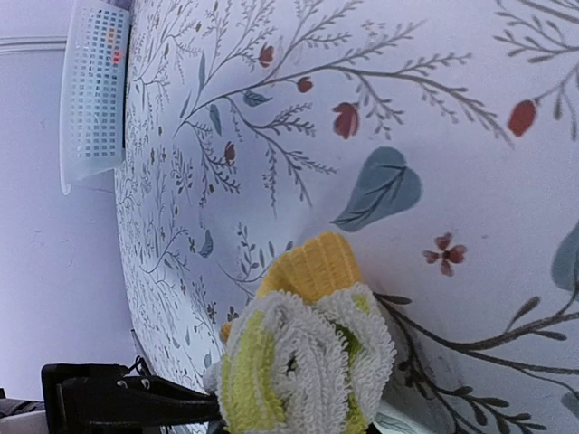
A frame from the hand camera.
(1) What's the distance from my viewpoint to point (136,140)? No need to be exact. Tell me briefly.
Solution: 356 mm from the camera.
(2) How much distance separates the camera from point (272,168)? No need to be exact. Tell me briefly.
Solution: About 124 mm.
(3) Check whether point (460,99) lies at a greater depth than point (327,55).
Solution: no
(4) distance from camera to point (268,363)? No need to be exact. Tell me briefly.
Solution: Depth: 62 mm.
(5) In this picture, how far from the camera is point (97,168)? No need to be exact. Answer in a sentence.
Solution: The depth is 406 mm.
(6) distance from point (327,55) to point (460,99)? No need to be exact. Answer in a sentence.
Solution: It's about 49 mm.
